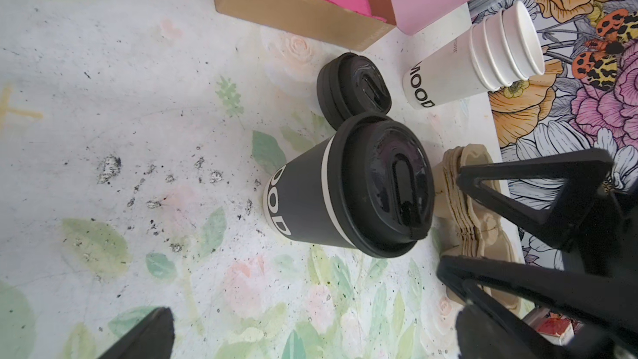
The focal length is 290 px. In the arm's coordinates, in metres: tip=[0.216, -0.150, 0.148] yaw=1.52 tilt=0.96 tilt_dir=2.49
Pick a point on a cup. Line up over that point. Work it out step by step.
Cup: pixel (302, 205)
Spot straight below the gripper: (188, 284)
Gap right in the image ≈ 0.045 m
Gap up in the image ≈ 0.047 m
Image right, in the arm's axes = (cos(yaw), sin(yaw)) = (cos(1.52), sin(1.52)) = (0.051, 0.999)
Image up, in the arm's axes = (-sin(yaw), cos(yaw)) = (-0.999, 0.051)
Move = gap right · image right + gap up · image up = 0.045 · (0.051, 0.999) + 0.047 · (-0.999, 0.051) = (-0.045, 0.047) m
Goal = tip + move = (0.216, -0.150) + (-0.045, 0.047) = (0.171, -0.103) m
Length of the move = √((-0.045)² + 0.047²) = 0.065 m
Lined up before the move (within 0.02 m)? 0.065 ≥ 0.02, so no
